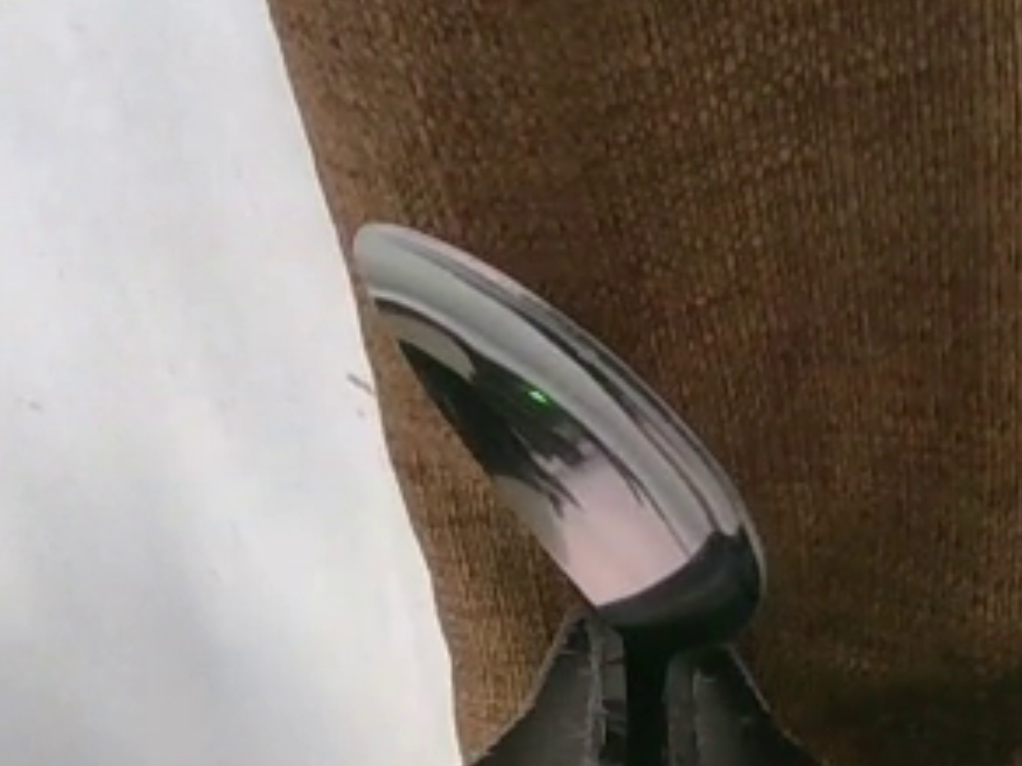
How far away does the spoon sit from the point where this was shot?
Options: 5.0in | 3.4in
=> 5.0in
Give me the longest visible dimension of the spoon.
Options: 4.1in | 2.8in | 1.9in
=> 1.9in
